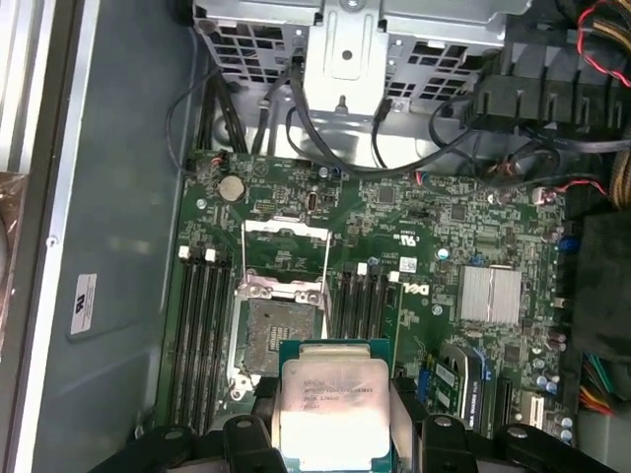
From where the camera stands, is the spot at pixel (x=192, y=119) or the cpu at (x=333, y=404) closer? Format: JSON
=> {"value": "cpu at (x=333, y=404)"}
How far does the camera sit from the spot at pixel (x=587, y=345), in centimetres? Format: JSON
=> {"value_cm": 26.4}
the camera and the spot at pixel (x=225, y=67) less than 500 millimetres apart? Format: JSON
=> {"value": true}
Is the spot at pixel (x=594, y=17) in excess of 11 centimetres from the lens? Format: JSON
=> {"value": true}
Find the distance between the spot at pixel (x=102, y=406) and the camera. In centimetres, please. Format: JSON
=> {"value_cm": 23.3}
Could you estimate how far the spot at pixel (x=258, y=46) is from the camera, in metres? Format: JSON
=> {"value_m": 0.269}
